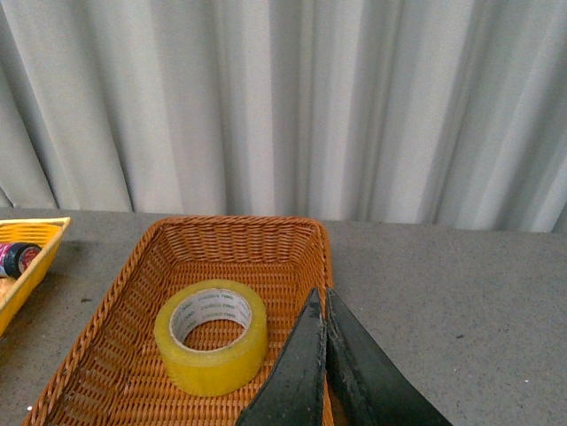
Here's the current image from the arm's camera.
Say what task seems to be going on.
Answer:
The gripper seems to be moving near a brown tray, perhaps to pick up or having just put down the roll in it.
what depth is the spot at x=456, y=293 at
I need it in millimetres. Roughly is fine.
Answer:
473 millimeters
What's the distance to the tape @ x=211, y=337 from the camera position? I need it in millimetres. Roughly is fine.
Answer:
398 millimeters
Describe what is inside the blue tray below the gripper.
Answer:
The tray is brown, not blue; it holds a roll of tape.
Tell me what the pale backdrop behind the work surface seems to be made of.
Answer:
It seems to be made of hanging fabric, like a curtain with soft vertical folds.
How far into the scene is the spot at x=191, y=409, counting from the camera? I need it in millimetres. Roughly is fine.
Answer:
328 millimeters
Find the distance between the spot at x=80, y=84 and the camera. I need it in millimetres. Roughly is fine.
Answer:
514 millimeters
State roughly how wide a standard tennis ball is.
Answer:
About 6.7 cm across.
